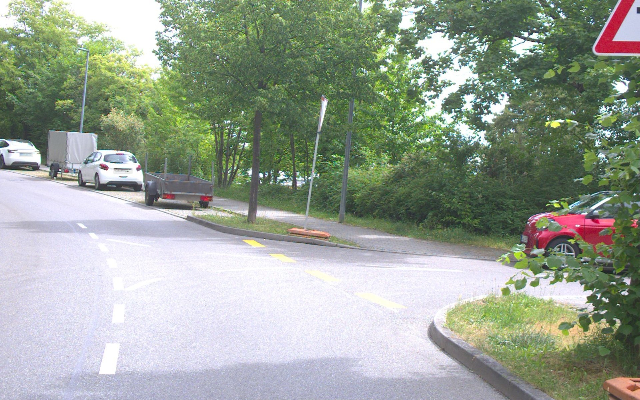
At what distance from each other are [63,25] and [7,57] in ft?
12.7

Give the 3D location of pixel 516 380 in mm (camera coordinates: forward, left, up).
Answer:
(8085, -1405, -1300)

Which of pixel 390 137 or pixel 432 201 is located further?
pixel 390 137

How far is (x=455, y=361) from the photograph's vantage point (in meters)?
9.50

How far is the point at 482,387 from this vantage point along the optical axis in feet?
27.6

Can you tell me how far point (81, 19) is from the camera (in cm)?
7140

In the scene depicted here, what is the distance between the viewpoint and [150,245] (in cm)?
2119

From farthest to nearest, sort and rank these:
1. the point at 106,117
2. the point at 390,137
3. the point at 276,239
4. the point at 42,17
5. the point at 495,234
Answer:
1. the point at 42,17
2. the point at 106,117
3. the point at 390,137
4. the point at 495,234
5. the point at 276,239

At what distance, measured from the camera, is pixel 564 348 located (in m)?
9.82

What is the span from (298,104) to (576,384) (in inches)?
729

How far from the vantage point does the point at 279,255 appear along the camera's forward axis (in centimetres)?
2000

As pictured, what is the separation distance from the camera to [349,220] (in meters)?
29.6

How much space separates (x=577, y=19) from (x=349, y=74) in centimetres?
547

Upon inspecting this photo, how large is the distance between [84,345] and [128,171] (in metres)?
32.6

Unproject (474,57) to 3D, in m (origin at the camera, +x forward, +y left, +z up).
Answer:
(29.53, -4.06, 3.56)

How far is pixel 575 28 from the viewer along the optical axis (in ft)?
92.3

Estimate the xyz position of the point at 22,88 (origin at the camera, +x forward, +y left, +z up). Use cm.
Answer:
(6722, 1738, 631)

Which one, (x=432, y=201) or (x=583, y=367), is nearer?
(x=583, y=367)

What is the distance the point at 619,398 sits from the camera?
7.27 meters

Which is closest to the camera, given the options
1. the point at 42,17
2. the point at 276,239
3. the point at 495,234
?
the point at 276,239

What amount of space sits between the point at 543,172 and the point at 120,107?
33.2 m

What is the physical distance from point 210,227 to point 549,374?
731 inches

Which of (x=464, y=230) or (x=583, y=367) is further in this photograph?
(x=464, y=230)
